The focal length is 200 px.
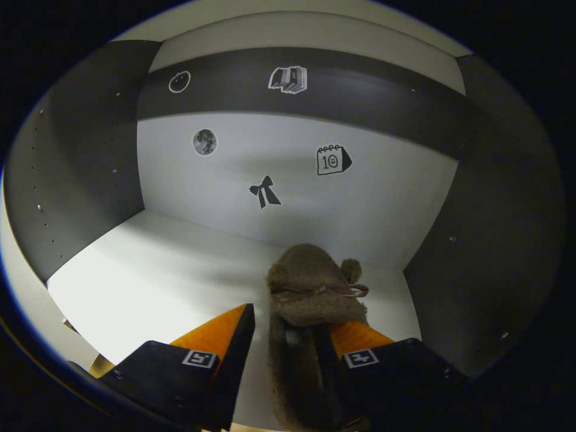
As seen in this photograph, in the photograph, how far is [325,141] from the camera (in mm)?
209

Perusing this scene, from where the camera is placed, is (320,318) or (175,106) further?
(175,106)

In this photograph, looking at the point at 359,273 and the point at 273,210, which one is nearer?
the point at 359,273

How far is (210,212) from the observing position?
287 millimetres

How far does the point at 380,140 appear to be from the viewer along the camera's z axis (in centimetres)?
19.3

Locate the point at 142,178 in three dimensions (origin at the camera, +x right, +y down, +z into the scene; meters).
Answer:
(-0.278, -0.084, 0.282)

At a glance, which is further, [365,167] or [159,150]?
[159,150]

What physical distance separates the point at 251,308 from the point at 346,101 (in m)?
0.26

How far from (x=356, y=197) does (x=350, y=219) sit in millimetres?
36

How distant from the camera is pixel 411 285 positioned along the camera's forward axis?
0.727ft

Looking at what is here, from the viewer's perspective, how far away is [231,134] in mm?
223

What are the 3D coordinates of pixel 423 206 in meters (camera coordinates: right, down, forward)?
(0.188, -0.017, 0.215)

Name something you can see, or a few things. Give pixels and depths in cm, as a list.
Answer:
- brown furry shoe [314,282]: 12.6 cm

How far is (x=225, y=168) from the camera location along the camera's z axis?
0.25m

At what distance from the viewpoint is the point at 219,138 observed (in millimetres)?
228

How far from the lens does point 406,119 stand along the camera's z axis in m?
0.17

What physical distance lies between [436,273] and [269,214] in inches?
9.72

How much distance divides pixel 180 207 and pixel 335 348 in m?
0.32
